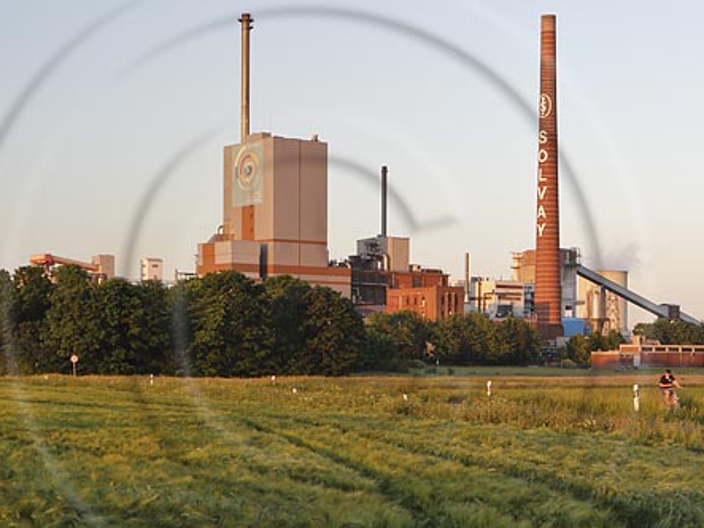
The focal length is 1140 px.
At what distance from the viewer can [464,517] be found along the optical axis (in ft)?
46.4

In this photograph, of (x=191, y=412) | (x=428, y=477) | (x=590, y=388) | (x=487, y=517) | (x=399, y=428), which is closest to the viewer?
(x=487, y=517)

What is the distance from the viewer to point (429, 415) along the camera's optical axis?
120 ft

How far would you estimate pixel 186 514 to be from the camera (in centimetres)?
1340

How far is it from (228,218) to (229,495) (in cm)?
399

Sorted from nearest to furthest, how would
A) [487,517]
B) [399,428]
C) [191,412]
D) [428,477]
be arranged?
[487,517] < [428,477] < [399,428] < [191,412]

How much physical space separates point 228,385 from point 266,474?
55.5 m

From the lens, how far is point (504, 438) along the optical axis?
2549 cm

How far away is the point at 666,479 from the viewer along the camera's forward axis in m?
18.1

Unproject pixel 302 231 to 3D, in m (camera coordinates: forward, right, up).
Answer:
(15.10, -0.66, 0.42)

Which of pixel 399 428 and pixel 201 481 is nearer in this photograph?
pixel 201 481

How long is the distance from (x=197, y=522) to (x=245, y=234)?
17.2 feet

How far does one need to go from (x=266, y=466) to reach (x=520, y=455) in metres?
5.30

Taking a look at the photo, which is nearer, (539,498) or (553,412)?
(539,498)

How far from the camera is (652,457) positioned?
882 inches

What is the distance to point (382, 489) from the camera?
1633 centimetres

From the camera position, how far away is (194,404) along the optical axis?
37886mm

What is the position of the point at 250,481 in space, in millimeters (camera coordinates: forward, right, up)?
(16358, -1474, -3140)

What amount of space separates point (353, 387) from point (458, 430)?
127 feet

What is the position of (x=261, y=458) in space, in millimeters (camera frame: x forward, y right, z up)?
(19586, -1571, -3371)

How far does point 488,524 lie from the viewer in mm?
13996

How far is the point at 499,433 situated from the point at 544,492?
11084 millimetres
